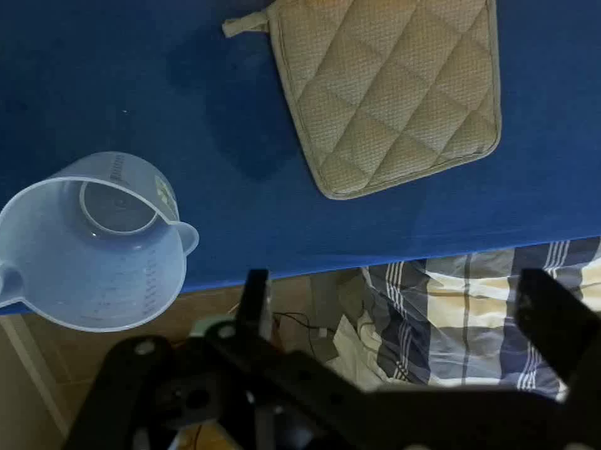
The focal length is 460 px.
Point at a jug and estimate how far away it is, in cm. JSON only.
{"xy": [84, 254], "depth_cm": 44.1}
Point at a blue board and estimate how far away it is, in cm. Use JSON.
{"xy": [101, 75], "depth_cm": 40.3}
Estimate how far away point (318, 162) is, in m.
0.473
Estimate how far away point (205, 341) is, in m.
0.113
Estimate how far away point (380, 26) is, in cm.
41.7
